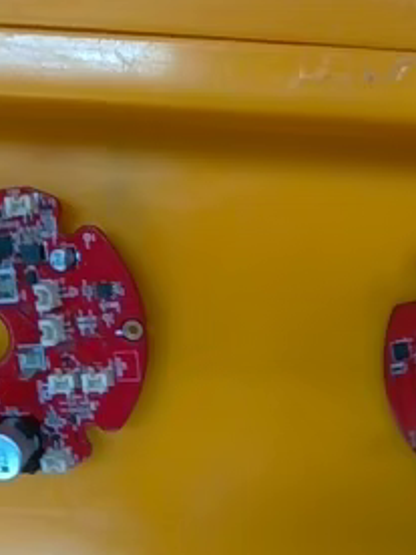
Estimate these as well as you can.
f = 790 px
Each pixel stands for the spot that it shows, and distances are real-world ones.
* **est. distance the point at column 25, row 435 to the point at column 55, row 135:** 0.09 metres
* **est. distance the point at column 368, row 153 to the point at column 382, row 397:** 0.08 metres
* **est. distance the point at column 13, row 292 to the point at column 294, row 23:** 0.12 metres
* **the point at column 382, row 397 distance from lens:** 0.26 metres
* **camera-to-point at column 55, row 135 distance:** 0.25 metres
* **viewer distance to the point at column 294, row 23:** 0.18 metres
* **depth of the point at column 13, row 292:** 0.25 metres
